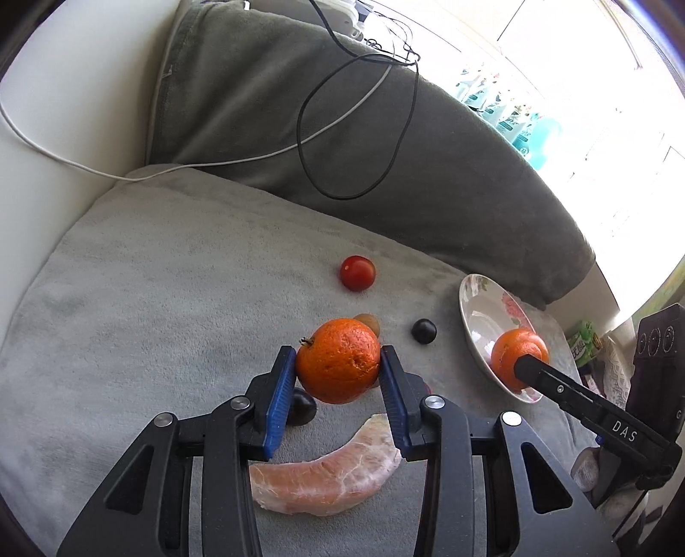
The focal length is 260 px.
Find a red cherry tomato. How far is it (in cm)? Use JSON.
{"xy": [358, 271], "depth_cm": 22.7}
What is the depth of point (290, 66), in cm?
18.4
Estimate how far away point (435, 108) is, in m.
0.219
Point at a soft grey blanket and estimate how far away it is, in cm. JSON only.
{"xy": [174, 292], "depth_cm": 15.6}
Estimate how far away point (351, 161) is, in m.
0.270
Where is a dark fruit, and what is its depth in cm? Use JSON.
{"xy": [424, 331], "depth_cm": 22.4}
